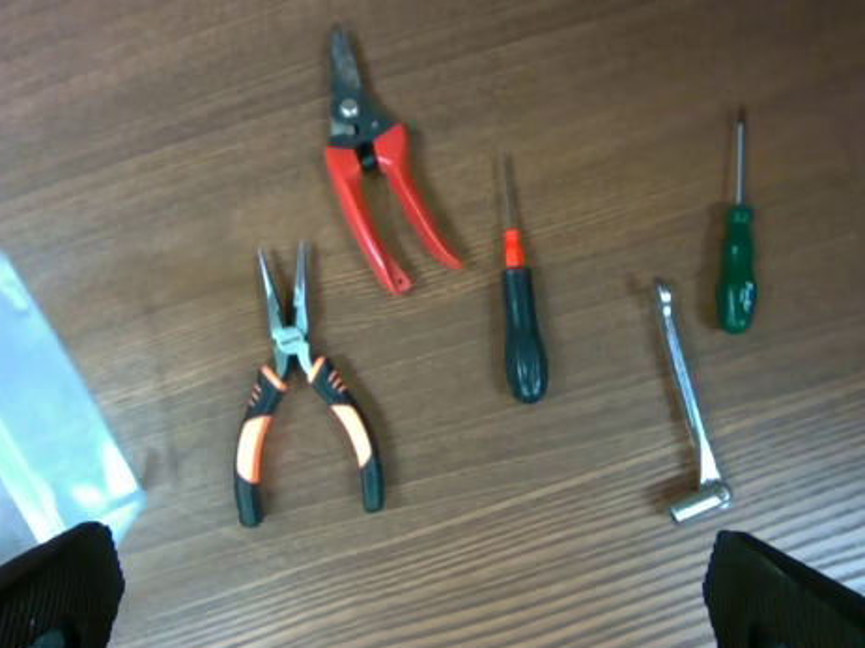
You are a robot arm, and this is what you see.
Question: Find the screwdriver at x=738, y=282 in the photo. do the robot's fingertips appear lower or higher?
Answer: lower

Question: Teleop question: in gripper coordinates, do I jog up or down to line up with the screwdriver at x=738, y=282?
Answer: down

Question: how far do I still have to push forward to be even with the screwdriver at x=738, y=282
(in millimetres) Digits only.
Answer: 245

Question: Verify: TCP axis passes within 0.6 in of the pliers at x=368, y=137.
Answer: nope

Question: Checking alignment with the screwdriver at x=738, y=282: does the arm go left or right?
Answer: right

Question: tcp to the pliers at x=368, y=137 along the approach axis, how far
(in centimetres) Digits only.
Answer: 30.5

